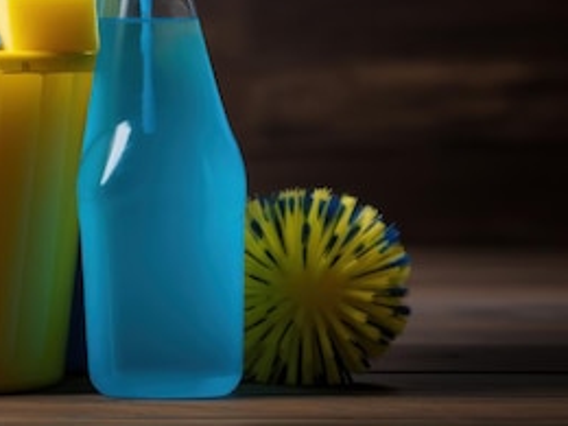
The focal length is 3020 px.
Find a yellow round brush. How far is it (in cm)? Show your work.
Position in the image: (320, 287)
Opposite edges: (311, 385), (326, 188)
Size in pixels = √((326 − 311)² + (385 − 188)²) = 198 px
Real size ≈ 10.6 cm
Depth = focal length × real size / size in pixels = 3020 × 10.6 / 198 = 161.7 cm
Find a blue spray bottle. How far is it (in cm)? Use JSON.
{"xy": [158, 154], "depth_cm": 155.8}
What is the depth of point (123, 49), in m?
1.577
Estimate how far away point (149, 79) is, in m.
1.568
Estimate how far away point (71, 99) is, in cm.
157.9
